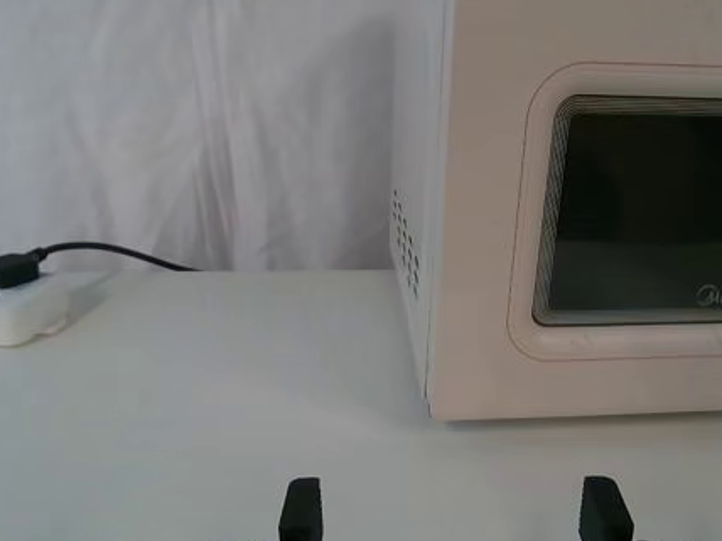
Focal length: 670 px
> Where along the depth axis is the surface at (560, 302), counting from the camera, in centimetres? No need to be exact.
37 centimetres
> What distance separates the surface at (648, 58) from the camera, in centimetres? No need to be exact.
31 centimetres
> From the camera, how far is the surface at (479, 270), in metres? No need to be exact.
0.35 metres
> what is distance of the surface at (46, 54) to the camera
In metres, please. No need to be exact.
0.63 metres
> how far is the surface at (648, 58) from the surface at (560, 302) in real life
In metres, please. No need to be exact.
0.14 metres
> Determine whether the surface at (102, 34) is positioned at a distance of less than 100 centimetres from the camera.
yep
